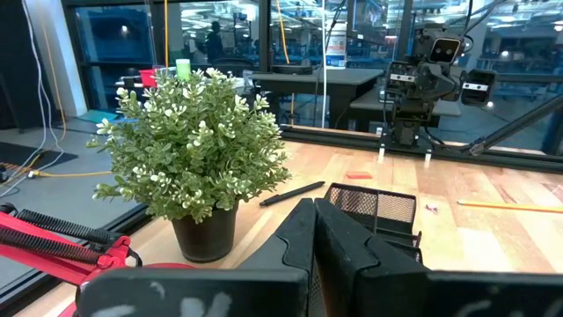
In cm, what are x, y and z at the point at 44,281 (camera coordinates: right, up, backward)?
(-25.6, -12.7, -30.1)

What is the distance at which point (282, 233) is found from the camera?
0.244 feet

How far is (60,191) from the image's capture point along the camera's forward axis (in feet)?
7.407

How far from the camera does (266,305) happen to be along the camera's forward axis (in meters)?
0.036

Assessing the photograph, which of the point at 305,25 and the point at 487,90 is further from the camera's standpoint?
the point at 305,25

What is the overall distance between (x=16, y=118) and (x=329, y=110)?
4.046 metres

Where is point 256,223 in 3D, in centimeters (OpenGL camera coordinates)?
(-4.1, -9.1, -42.6)

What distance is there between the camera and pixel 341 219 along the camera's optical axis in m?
0.083

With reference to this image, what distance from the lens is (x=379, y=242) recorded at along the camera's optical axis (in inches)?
2.74

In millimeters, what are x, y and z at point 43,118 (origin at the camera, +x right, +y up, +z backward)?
(-2986, 543, -3498)

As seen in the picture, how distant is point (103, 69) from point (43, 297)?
4.312 metres

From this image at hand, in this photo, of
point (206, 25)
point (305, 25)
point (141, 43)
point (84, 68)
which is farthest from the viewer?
point (84, 68)

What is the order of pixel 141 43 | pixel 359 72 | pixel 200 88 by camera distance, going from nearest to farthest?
1. pixel 200 88
2. pixel 359 72
3. pixel 141 43

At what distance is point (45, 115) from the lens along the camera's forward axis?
3596 mm

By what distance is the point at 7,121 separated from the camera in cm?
338.9

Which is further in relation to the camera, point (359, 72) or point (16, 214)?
point (359, 72)

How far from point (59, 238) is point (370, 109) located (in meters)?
1.017

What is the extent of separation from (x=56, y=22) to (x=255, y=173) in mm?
4598

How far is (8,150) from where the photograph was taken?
9.961ft

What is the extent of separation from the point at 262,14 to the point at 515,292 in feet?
4.342

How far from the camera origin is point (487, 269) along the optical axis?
34.1 cm

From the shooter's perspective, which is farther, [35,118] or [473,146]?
[35,118]

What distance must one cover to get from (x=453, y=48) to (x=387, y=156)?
28.2 centimetres
